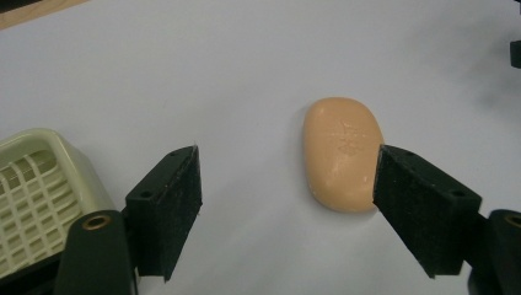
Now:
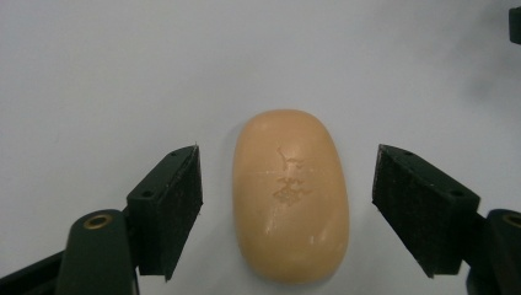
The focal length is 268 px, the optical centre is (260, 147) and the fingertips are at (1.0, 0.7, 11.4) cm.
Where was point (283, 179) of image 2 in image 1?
[344, 139]
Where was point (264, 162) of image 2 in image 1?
[330, 128]
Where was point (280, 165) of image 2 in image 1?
[342, 130]
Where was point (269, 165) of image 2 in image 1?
[334, 129]
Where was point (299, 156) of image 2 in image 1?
[354, 126]
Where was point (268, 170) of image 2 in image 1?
[333, 132]
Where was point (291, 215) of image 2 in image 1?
[351, 162]
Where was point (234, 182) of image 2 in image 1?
[304, 143]
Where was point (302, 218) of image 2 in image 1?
[359, 164]
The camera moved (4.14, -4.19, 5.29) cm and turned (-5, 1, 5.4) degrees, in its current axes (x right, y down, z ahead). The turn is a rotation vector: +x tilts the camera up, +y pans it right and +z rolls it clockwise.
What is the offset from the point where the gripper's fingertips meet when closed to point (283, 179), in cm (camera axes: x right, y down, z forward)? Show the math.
In image 1: (344, 139)
Lens distortion: small
Without the rotation = (344, 139) rotated by (5, -1, -5.4) degrees = (337, 108)
Disparity in y = 108 - 179 = -71 px
Pixels from centre = 108 - 147 = -39 px
Depth = (focal length * move down - pixels from centre * move ahead) / disparity = (268 * (-4.19) - (-39) * 5.29) / (-71) = (-1122.92 - (-206.31)) / (-71) = -916.61 / (-71) = 12.9 cm
Right of the camera = (x - centre x) * depth / focal length = (283 - 260) * 12.9 / 268 = 1.1 cm
Down from the camera = (y - centre y) * depth / focal length = (179 - 147) * 12.9 / 268 = 1.5 cm
From the fingertips = (right, down, depth) - fingertips = (1.1, 1.5, 12.9) - (1.0, 0.7, 11.4) = (0.1, 0.8, 1.5) cm
Between the fingers? maybe
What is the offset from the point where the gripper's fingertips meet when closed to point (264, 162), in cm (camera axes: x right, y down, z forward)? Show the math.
In image 1: (330, 128)
Lens distortion: small
Without the rotation = (330, 128) rotated by (5, -1, -5.4) degrees = (323, 98)
Disparity in y = 98 - 162 = -64 px
Pixels from centre = 98 - 147 = -49 px
Depth = (focal length * move down - pixels from centre * move ahead) / disparity = (268 * (-4.19) - (-49) * 5.29) / (-64) = (-1122.92 - (-259.21)) / (-64) = -863.71 / (-64) = 13.5 cm
Right of the camera = (x - centre x) * depth / focal length = (264 - 260) * 13.5 / 268 = 0.2 cm
Down from the camera = (y - centre y) * depth / focal length = (162 - 147) * 13.5 / 268 = 0.8 cm
From the fingertips = (right, down, depth) - fingertips = (0.2, 0.8, 13.5) - (1.0, 0.7, 11.4) = (-0.8, 0.1, 2.1) cm
Between the fingers? no
